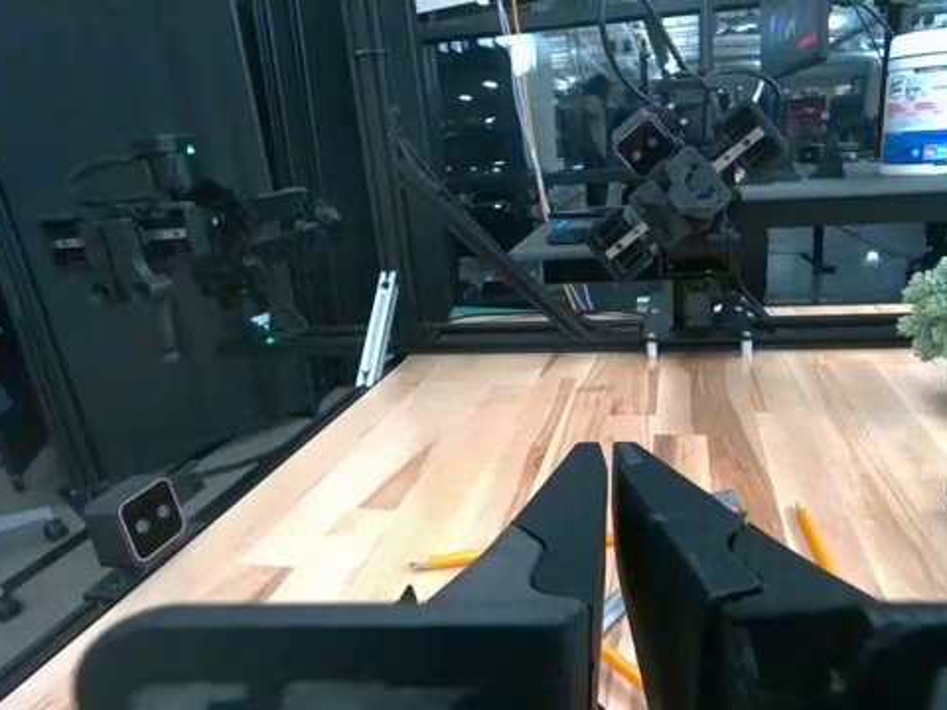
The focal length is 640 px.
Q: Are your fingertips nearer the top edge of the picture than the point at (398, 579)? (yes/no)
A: yes
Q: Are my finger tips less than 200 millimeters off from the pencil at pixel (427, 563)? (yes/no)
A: no
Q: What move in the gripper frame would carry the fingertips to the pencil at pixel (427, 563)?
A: 91 millimeters left, 205 millimeters down, 232 millimeters forward
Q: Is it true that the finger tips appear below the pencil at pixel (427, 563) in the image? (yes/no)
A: no
